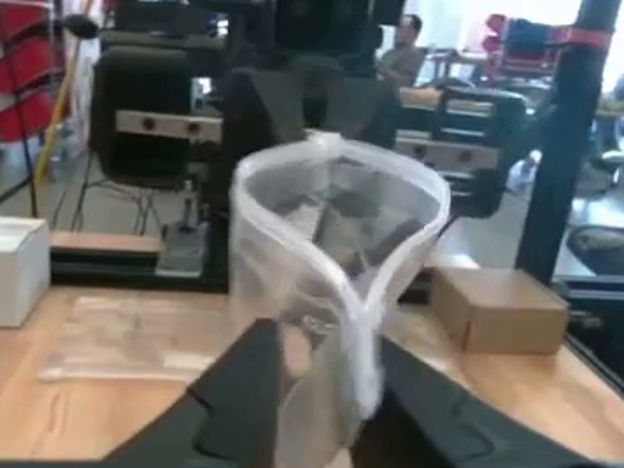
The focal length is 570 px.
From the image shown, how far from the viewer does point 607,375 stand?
571 millimetres

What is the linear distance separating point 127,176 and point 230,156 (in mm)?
56

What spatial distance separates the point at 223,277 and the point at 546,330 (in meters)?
0.342

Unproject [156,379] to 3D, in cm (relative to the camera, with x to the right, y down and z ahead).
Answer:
(-13.1, 12.3, 46.6)

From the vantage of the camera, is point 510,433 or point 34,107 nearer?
point 510,433

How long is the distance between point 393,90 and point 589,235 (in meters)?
1.917

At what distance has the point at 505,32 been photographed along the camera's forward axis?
4039 mm

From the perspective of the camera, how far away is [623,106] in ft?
14.228

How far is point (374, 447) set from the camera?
8.4 cm

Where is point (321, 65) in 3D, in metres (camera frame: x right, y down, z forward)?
(0.004, -0.078, 0.269)

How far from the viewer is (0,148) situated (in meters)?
3.363

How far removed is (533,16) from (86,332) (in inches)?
166.94

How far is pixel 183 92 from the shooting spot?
0.252m

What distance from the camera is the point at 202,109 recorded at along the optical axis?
26.4cm

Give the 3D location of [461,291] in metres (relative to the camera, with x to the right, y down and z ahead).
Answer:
(0.153, 0.060, 0.603)

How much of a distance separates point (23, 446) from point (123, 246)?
366 mm

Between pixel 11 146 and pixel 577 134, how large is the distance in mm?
3472

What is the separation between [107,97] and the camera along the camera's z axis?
244 millimetres

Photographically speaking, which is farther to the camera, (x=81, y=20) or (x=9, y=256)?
(x=81, y=20)

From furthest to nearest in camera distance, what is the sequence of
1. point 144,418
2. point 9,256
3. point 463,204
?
1. point 9,256
2. point 144,418
3. point 463,204

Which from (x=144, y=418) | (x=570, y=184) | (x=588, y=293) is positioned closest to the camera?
(x=144, y=418)

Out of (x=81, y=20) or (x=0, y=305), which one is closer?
(x=0, y=305)

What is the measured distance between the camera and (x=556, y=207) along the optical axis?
0.665 metres
